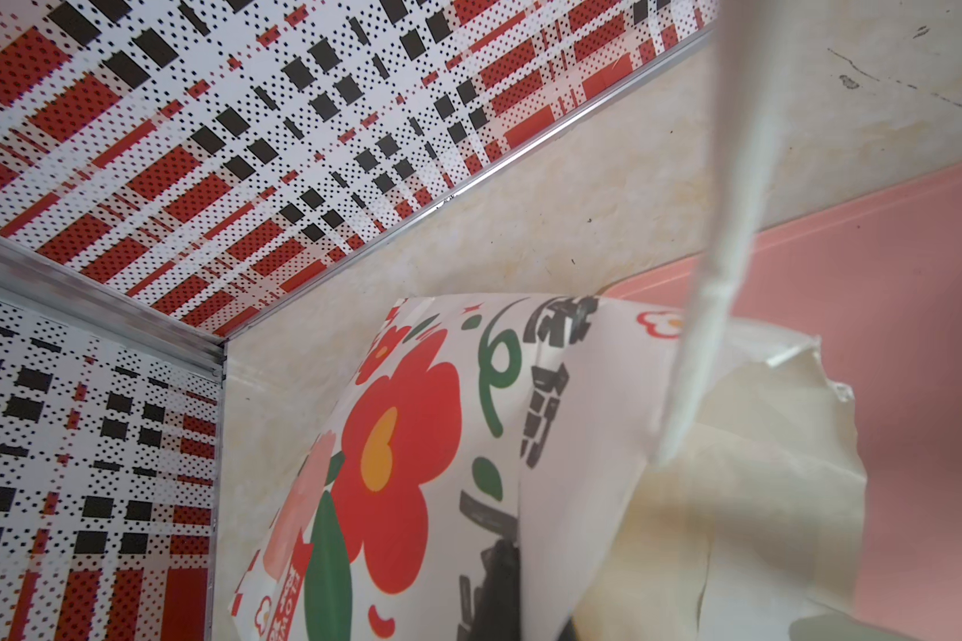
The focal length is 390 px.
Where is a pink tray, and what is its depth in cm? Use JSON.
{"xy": [920, 274], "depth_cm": 27.0}
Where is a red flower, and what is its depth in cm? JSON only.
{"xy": [399, 439], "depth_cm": 15.1}
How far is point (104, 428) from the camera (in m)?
0.402
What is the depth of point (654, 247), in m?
0.355
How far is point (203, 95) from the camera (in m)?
0.354
